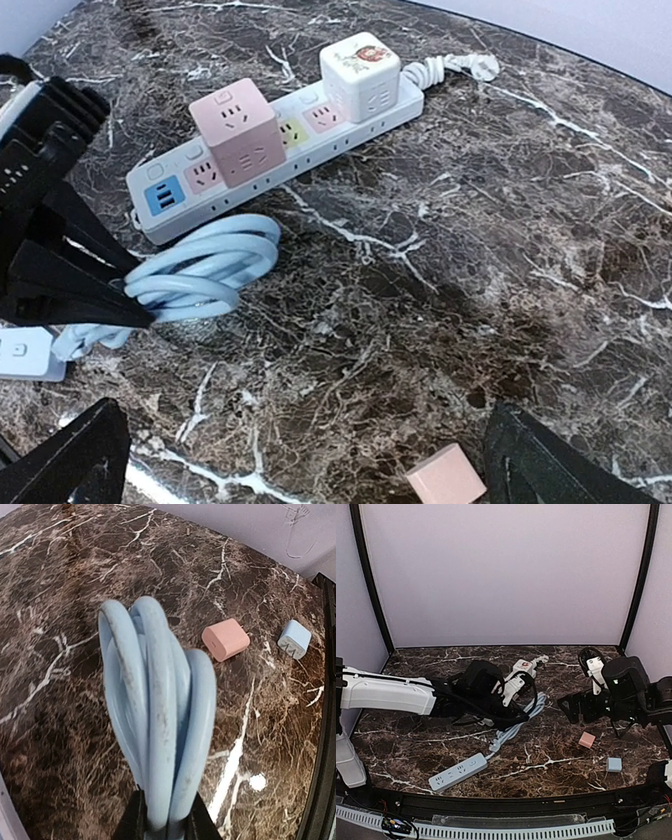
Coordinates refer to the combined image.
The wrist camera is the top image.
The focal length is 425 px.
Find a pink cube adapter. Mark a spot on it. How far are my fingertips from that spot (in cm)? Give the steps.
Where the fingertips would meet: at (308, 431), depth ≈ 9.4 cm
Pink cube adapter: at (241, 130), depth ≈ 32.2 cm
Ahead = object depth − fingertip depth = 32.2 − 9.4 = 22.8 cm
Right of the fingertips ≈ -5.0 cm
Down from the fingertips ≈ -11.7 cm
Straight-line distance = √(ahead² + right² + down²) = √(22.8² + (-5.0)² + (-11.7)²) = 26.1 cm
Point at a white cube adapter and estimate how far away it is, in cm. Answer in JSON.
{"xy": [358, 76], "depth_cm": 34.1}
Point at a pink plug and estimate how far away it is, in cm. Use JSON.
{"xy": [447, 478], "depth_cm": 23.6}
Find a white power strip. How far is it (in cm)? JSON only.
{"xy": [281, 146], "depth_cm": 35.8}
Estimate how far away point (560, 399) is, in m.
0.274
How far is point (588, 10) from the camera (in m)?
0.432
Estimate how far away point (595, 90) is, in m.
0.432
